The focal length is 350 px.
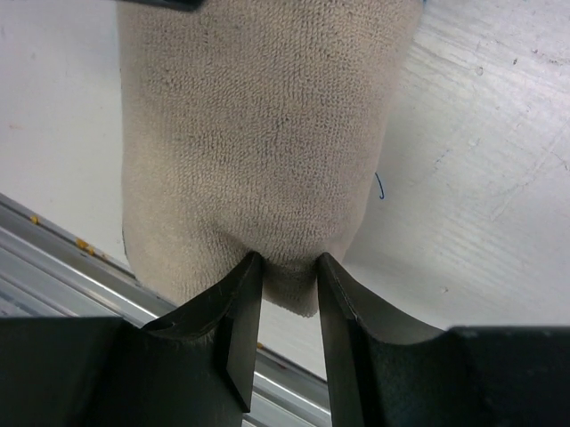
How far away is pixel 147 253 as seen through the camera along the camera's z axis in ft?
0.47

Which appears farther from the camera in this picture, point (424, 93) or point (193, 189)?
point (424, 93)

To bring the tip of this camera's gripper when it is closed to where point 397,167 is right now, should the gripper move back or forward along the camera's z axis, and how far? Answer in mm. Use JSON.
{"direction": "forward", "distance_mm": 27}

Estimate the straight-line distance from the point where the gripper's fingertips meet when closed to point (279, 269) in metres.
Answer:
0.01

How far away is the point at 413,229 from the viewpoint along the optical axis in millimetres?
184

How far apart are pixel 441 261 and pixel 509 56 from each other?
0.332 ft

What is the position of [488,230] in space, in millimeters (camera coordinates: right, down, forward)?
(99, 6, 175)

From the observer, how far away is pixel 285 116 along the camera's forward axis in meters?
0.12

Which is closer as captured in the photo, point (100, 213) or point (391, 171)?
point (391, 171)

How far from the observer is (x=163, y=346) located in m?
0.04

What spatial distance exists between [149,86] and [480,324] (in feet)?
0.65

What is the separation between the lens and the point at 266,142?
0.403 feet

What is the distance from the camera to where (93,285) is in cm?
25.7

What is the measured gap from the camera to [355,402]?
0.07 metres

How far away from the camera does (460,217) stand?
0.578 ft

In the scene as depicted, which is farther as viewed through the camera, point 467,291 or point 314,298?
point 467,291

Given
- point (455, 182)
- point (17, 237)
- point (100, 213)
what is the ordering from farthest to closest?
1. point (17, 237)
2. point (100, 213)
3. point (455, 182)

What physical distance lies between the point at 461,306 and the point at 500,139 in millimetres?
90

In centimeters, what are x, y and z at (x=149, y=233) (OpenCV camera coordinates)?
(-5.7, 0.6, 13.9)

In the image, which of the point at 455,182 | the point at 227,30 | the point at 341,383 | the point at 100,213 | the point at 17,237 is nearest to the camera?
the point at 341,383

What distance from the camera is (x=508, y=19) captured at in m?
0.15

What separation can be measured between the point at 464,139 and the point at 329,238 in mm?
86

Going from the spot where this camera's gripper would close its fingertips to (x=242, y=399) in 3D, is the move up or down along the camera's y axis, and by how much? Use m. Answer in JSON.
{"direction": "down", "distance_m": 0.032}

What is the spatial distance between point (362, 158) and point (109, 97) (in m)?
0.16

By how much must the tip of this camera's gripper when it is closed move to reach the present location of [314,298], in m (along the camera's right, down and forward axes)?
(0.011, 0.016, 0.002)

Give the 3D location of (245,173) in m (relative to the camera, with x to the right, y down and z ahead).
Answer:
(-0.017, -0.016, 0.126)

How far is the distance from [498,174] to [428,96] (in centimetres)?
5.0
